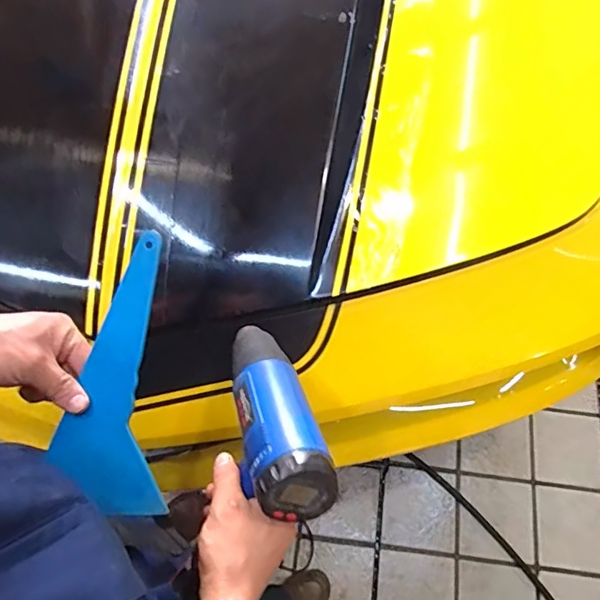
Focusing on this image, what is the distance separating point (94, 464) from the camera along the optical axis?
459mm

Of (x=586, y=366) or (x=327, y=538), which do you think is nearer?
(x=586, y=366)

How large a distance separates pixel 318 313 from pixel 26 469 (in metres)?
0.432

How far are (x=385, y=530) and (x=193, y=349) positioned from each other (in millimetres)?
930

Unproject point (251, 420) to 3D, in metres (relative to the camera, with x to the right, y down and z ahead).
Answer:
(-0.044, 0.110, 0.460)

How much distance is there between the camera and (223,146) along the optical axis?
0.810 metres

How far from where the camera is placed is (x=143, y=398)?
28.16 inches

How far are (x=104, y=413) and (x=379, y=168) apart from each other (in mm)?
483

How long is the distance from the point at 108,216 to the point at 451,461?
1.160 metres

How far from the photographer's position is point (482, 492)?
1386 millimetres

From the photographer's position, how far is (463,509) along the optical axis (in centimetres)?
136.7

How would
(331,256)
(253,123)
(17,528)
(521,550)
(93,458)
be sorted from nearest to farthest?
(17,528)
(93,458)
(331,256)
(253,123)
(521,550)

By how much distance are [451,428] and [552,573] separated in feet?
2.525

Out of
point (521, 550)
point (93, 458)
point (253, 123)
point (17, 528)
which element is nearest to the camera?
point (17, 528)

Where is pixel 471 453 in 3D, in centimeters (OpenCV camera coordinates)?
(49.8, 44.6, 143.1)

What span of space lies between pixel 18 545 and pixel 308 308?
46.2cm

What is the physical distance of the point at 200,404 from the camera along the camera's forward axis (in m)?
0.724

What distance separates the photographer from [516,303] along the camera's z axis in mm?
717

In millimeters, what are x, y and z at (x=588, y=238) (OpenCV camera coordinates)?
(437, -92, 733)

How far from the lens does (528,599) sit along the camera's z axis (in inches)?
49.97

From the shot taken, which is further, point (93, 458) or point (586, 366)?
point (586, 366)

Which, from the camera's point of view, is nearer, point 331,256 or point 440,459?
point 331,256

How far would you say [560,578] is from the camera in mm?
1329
